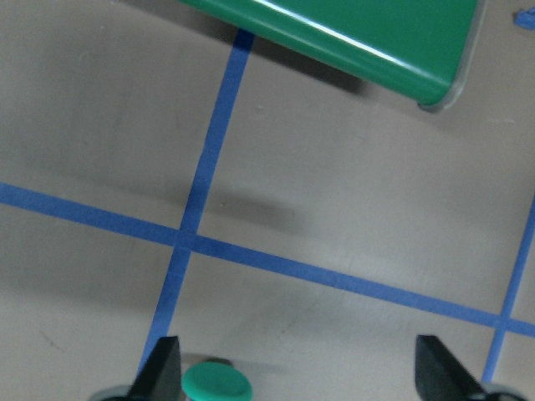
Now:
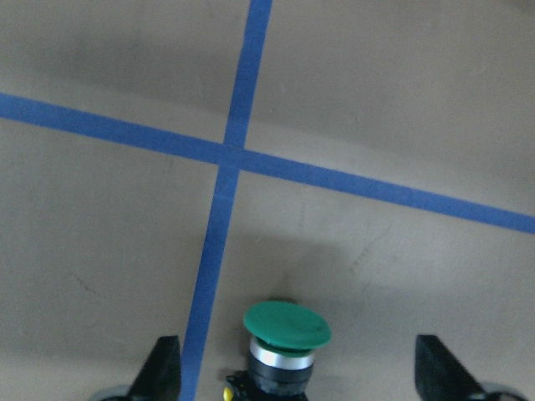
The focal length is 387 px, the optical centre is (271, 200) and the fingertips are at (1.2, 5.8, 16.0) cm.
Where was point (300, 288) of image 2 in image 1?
[235, 352]
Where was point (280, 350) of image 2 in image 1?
out of view
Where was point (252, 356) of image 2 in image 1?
out of view
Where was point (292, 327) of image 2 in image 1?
[219, 391]
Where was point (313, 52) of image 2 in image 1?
[261, 159]
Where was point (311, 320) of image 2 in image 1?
[237, 384]
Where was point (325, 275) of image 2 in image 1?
[257, 341]
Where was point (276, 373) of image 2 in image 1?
out of view
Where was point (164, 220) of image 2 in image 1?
[123, 291]
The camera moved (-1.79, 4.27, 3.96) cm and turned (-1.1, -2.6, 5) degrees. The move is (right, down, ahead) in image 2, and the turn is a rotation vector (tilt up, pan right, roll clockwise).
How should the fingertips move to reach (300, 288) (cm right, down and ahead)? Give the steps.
Match in image 1: (235, 352)
Lens distortion: small
Without the rotation = (235, 352) rotated by (1.1, 2.6, -5) degrees = (266, 345)
Disparity in y = 345 - 288 = 57 px
Pixels from centre = 345 - 200 = 145 px
Depth = (focal length × move down - pixels from centre × move ahead) / disparity = (387 × 4.27 - 145 × 3.96) / 57 = (1652.49 - 574.2) / 57 = 1078.29 / 57 = 18.9 cm
Right of the camera = (x - centre x) × depth / focal length = (300 - 271) × 18.9 / 387 = 1.4 cm
Down from the camera = (y - centre y) × depth / focal length = (288 - 200) × 18.9 / 387 = 4.3 cm
From the fingertips = (right, down, depth) - fingertips = (1.4, 4.3, 18.9) - (1.2, 5.8, 16.0) = (0.2, -1.5, 2.9) cm
Would the fingertips close on that exact spot? no
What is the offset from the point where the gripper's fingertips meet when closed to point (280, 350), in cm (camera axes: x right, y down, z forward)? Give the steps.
Match in image 1: out of view, so can't triangulate
Depth ≈ 15.9 cm
Right of the camera = (x - centre x) × depth / focal length = (280 - 271) × 15.9 / 387 = 0.4 cm
Down from the camera = (y - centre y) × depth / focal length = (350 - 200) × 15.9 / 387 = 6.2 cm
From the fingertips = (right, down, depth) - fingertips = (0.4, 6.2, 15.9) - (1.2, 5.8, 16.0) = (-0.8, 0.4, -0.1) cm
Would the fingertips close on that exact spot? yes
